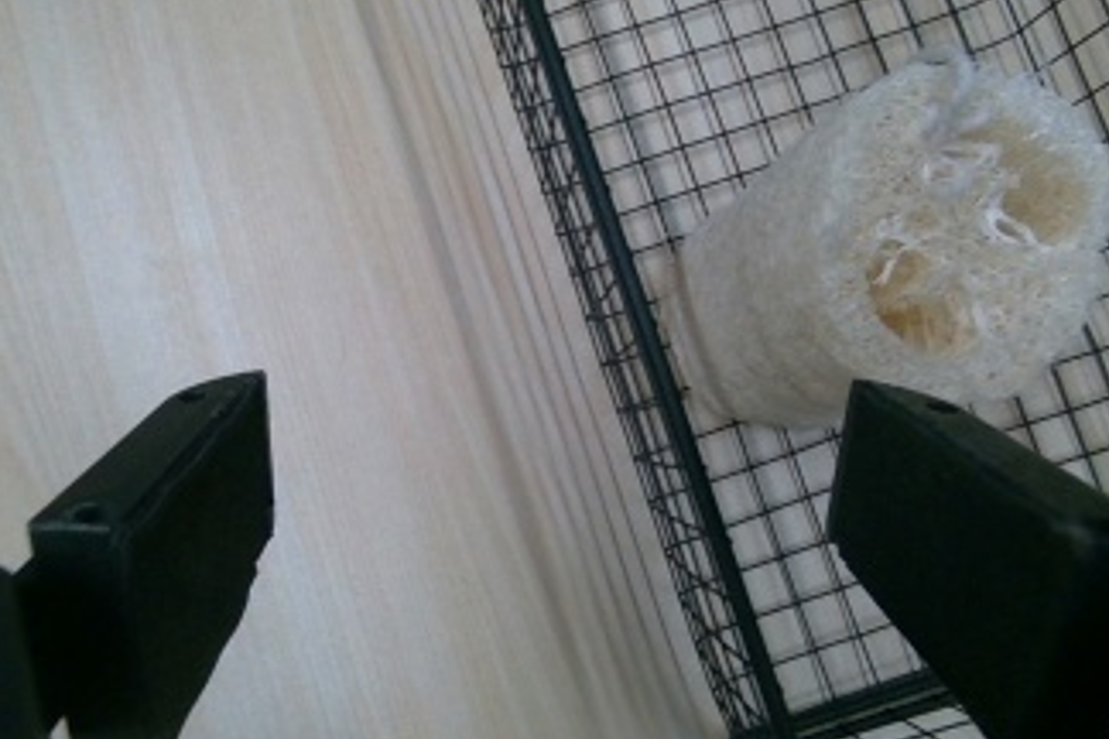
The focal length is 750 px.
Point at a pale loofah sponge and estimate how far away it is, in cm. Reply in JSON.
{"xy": [895, 265], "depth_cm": 13.3}
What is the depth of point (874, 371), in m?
0.131
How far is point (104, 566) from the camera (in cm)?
6.2
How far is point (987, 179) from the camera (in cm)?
13.0
